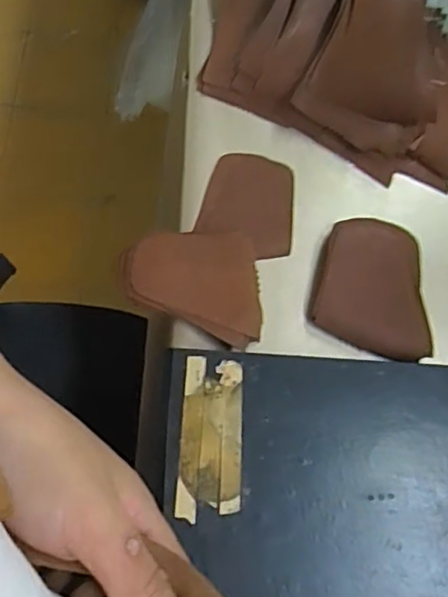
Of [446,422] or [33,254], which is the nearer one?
[446,422]

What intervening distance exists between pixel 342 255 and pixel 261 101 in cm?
12.0

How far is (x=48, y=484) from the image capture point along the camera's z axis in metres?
0.198

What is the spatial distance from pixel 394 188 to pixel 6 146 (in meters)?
1.011

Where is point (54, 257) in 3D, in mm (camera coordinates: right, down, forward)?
(-346, -84, 1171)

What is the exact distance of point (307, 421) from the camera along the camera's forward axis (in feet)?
1.053

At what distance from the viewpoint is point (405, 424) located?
32.7cm

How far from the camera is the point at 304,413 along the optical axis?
0.322 m

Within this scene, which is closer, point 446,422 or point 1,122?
point 446,422

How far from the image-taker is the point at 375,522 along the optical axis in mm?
311

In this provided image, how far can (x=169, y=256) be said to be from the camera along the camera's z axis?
14.01 inches

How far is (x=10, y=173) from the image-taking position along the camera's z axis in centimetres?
118.7

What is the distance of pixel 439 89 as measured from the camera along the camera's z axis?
0.384m

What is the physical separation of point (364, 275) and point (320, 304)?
3.5 centimetres

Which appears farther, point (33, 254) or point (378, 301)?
point (33, 254)

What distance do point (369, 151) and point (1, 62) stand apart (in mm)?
1080

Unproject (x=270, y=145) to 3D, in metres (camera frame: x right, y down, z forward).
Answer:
(0.031, -0.104, 0.394)

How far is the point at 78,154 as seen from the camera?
1.195 metres

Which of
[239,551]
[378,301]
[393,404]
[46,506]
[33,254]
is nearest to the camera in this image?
[46,506]

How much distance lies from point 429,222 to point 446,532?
0.185 metres

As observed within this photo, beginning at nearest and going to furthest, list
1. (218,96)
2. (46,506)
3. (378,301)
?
1. (46,506)
2. (378,301)
3. (218,96)

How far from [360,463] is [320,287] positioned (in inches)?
4.10

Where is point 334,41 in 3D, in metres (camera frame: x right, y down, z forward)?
(0.072, -0.168, 0.380)
